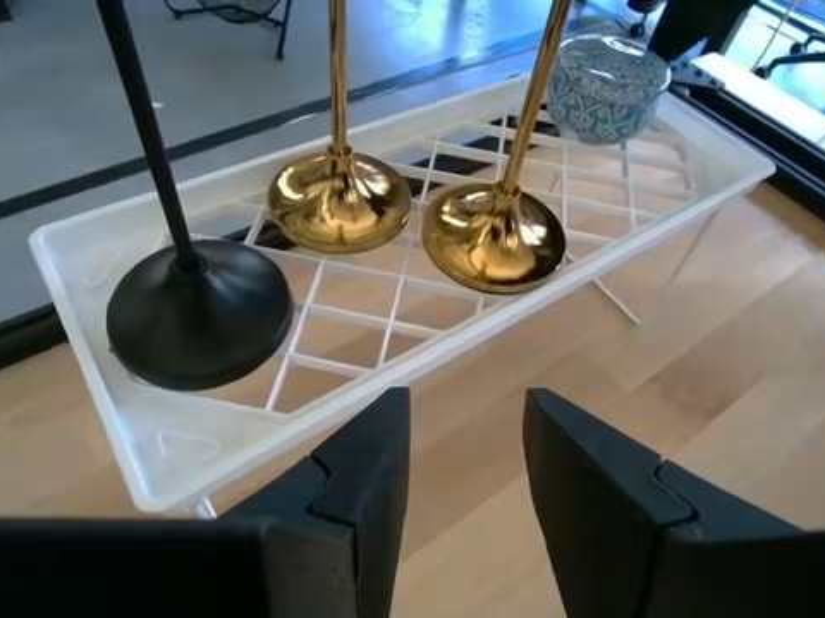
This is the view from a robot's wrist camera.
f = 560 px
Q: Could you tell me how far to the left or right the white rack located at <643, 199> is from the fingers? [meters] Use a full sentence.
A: The side offset from the fingertips to the white rack located at <643, 199> works out to 0.110 m right.
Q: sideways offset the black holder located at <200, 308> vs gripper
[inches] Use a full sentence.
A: Lining my fingers up with the black holder located at <200, 308> takes a sideways move of 3.4 in left.
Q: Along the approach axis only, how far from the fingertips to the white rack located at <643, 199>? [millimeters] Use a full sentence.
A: Only counting the approach direction, the white rack located at <643, 199> is forward of the fingertip plane by 199 mm.
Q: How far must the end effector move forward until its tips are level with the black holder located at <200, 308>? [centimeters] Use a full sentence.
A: Depth-wise, along the approach, the black holder located at <200, 308> lies in front of the fingers by 9.1 cm.
